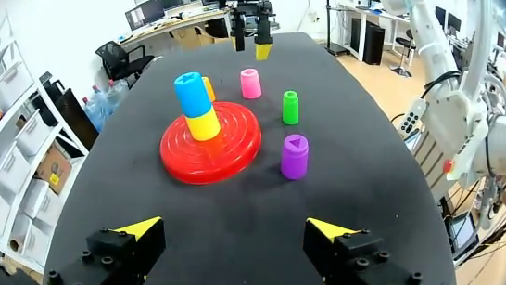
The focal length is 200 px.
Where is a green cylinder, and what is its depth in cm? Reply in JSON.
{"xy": [291, 97], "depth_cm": 28.8}
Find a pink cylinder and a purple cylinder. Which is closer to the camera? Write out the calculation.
Pink cylinder: pixel (249, 76), depth ≈ 36.9 cm
Purple cylinder: pixel (295, 149), depth ≈ 21.9 cm
Comparison: 21.9 < 36.9
Answer: purple cylinder
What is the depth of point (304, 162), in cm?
23.3
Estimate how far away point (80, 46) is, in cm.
162.5
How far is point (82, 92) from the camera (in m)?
1.72
